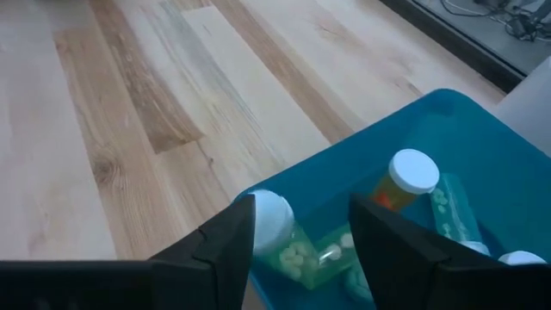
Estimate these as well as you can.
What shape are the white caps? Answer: Round and flat-topped
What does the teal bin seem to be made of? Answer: It seems to be made of plastic.
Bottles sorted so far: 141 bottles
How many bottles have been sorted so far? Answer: So far, 141 bottles have been sorted.
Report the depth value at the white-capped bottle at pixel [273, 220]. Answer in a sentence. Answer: The z-distance from the camera to the white-capped bottle at pixel [273, 220] is 116 mm.
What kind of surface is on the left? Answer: It is a light wood-plank surface.
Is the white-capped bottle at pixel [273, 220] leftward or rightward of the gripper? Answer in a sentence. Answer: With respect to the fingers, the white-capped bottle at pixel [273, 220] is located on the left.
